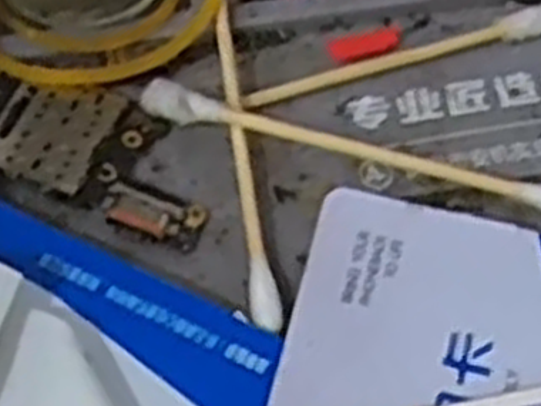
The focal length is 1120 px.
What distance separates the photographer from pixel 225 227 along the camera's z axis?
176mm

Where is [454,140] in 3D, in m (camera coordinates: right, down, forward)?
(0.031, -0.010, 0.188)

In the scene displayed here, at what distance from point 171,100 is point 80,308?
0.037 metres

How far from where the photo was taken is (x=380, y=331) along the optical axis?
6.36 inches

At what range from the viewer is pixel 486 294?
16.5cm

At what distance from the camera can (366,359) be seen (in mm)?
159

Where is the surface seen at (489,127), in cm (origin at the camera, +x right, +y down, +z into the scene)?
(3.7, -1.3, 19.0)

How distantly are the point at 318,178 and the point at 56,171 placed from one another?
1.65 inches

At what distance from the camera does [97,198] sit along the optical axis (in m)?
0.173

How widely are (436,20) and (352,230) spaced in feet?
0.168

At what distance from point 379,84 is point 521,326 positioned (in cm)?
5.2

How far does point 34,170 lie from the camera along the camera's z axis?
0.171 m

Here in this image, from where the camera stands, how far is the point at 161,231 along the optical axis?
0.560 ft

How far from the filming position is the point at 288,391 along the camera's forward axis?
0.509 feet

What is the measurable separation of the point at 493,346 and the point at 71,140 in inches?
2.84

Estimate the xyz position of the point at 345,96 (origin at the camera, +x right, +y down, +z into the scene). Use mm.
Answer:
(13, -18, 191)

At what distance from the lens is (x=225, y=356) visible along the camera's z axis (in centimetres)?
15.8
